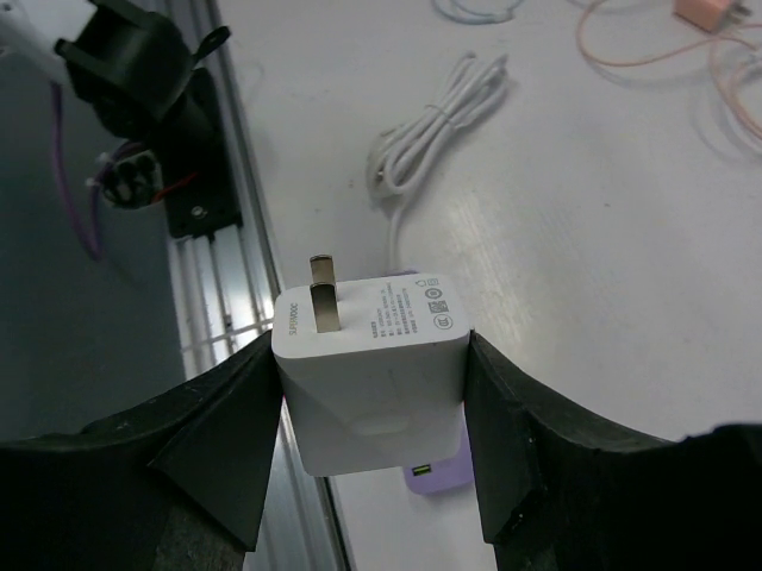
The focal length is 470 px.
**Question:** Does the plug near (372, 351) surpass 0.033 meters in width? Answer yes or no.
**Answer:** yes

